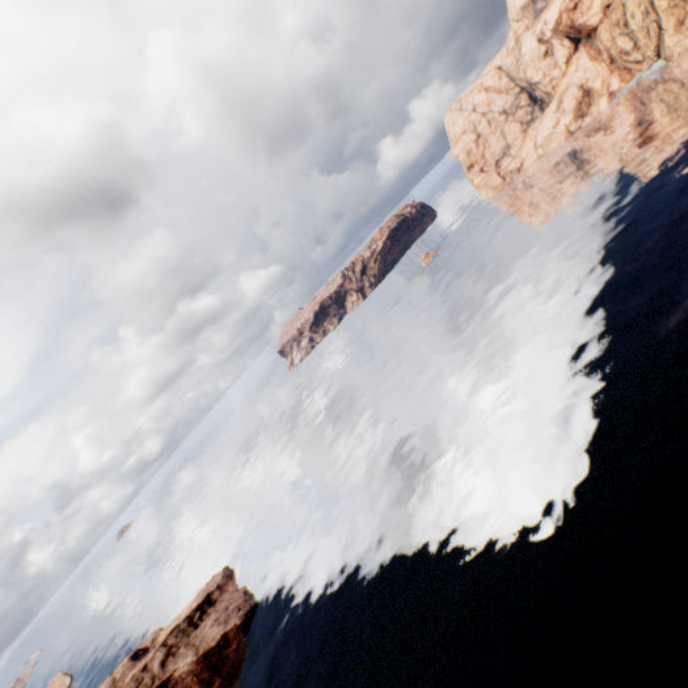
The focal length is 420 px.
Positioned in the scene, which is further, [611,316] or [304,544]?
[304,544]

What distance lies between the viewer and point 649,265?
45551 mm

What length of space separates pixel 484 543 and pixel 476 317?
145ft

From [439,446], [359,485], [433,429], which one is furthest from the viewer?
[359,485]

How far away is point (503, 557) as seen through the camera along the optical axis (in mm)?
34102

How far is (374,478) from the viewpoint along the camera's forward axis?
202ft

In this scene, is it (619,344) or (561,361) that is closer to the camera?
(619,344)

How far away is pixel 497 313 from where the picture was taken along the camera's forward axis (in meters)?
67.7

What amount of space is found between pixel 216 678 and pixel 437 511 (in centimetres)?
3923

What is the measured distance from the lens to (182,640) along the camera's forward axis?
62.5 m

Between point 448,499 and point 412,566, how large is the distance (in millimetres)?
7773

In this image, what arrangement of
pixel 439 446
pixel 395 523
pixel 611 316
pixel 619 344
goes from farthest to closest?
pixel 439 446, pixel 395 523, pixel 611 316, pixel 619 344

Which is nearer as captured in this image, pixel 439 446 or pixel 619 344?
pixel 619 344

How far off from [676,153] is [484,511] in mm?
58455

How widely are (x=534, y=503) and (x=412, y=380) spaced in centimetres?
4165

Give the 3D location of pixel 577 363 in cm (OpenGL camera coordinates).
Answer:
(2530, -211, -4370)

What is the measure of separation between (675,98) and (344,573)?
95.0 meters

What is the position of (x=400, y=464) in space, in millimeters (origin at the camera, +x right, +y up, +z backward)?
(8207, -16976, -58445)

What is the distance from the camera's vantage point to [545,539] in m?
32.1

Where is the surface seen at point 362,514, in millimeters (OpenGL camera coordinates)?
(2787, -23369, -57144)

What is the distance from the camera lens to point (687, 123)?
61.8 m

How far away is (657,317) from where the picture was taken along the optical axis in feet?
128

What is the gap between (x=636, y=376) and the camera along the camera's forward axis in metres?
36.2
